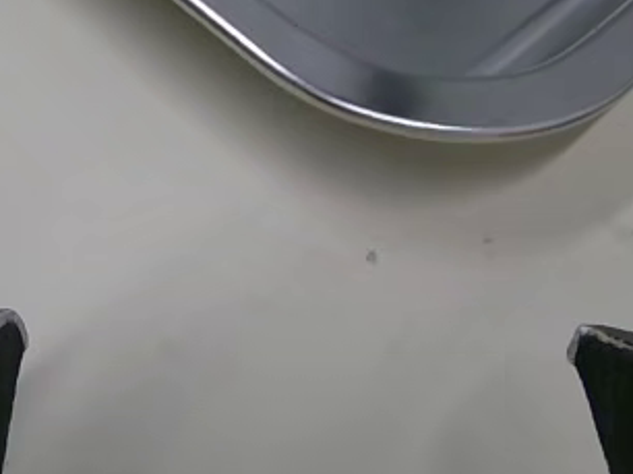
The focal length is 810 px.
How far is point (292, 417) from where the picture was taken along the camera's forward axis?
128 millimetres

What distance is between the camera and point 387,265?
0.478ft

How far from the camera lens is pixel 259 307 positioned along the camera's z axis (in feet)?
0.453

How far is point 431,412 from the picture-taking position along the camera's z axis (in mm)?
132

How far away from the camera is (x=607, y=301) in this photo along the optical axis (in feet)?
0.483

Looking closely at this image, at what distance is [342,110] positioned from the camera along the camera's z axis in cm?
14.0

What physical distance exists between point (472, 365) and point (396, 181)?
0.039 metres

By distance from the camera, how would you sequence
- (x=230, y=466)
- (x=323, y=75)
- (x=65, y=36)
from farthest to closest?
(x=65, y=36), (x=323, y=75), (x=230, y=466)

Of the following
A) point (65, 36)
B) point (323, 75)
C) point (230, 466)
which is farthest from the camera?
point (65, 36)

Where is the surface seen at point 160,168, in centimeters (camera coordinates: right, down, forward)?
(-3.0, -1.3, 15.1)

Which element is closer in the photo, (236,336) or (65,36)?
(236,336)

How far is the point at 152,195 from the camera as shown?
0.148 meters

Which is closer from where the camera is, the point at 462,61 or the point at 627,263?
the point at 627,263

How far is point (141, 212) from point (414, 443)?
0.063m

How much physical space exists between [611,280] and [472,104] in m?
0.041

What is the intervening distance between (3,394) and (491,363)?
0.264 feet

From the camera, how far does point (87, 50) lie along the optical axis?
0.165 m

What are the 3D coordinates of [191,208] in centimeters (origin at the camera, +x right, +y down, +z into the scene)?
(-2.3, -0.5, 14.7)

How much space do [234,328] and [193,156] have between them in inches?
1.46

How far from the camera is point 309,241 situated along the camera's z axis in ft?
0.481

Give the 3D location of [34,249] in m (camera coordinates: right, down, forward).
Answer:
(-0.050, 0.002, 0.138)

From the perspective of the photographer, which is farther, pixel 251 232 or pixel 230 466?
pixel 251 232

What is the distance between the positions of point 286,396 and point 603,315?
5.8 centimetres
